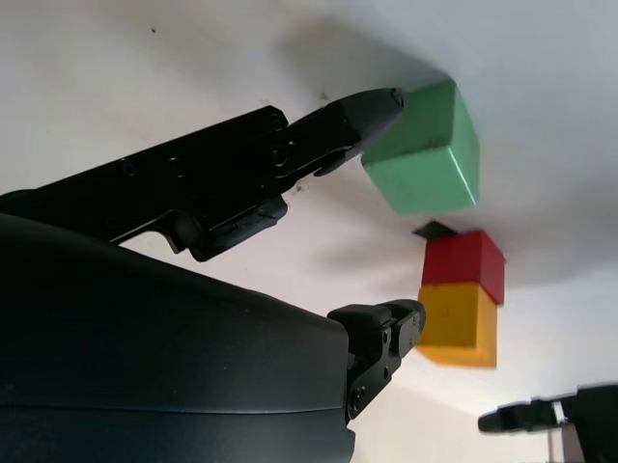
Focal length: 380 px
more distant: the spot at [585, 380] or the spot at [445, 196]: spot at [585, 380]
camera-to-green block seen at [425, 162] distance (inches): 6.8
the spot at [71, 49] farther than the spot at [452, 35] by (inches): 2.7
the spot at [452, 40] distance from viewpoint (inches): 6.7
the spot at [267, 341] camera depth (inches): 2.9
distance from camera to the spot at [375, 259] (inches): 14.8
